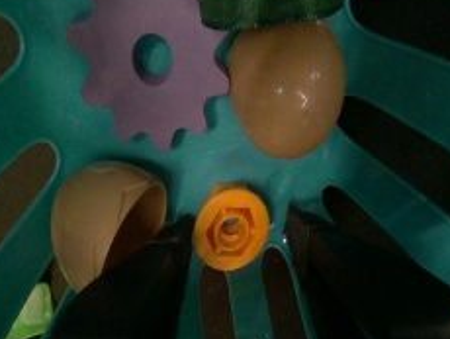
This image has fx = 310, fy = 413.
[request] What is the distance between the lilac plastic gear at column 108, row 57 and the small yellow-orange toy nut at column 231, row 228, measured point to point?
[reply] about 3 inches
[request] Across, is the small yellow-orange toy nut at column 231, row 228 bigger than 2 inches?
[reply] no
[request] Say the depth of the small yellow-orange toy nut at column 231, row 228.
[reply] about 5 inches
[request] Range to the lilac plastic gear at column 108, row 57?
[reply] about 4 inches
